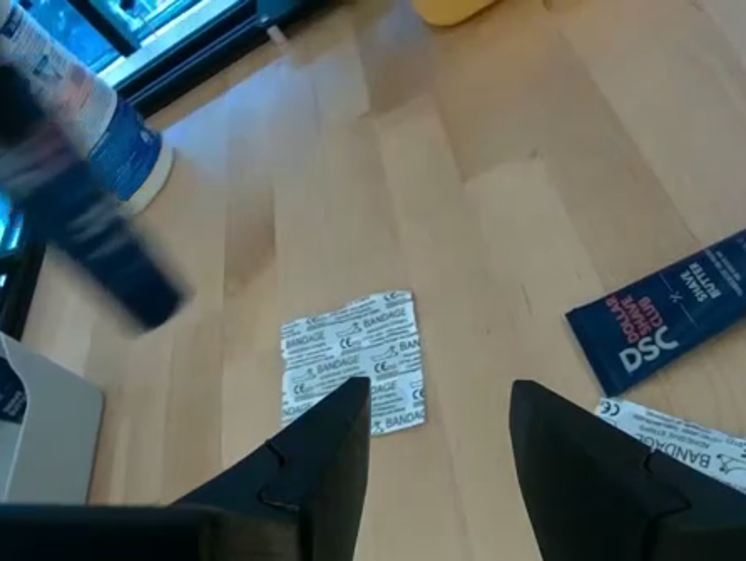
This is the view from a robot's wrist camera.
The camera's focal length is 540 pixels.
Q: If the wrist camera were aimed at the silvery bandage packet located at x=353, y=342, which way should it pan to aim at the tube located at x=646, y=324, left or right?
A. right
B. left
A: A. right
Q: If the tube located at x=646, y=324 were shoved straight toward the silvery bandage packet located at x=353, y=342, which way would it slide in the camera's view, right or left?
A. left
B. right
A: A. left
